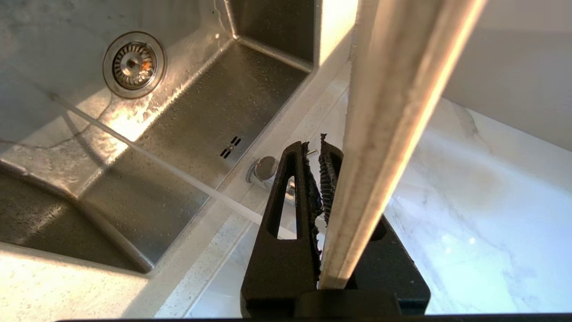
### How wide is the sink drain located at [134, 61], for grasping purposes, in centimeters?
About 10.7 cm, judging by the image.

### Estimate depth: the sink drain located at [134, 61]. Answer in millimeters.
Estimated at 482 mm.

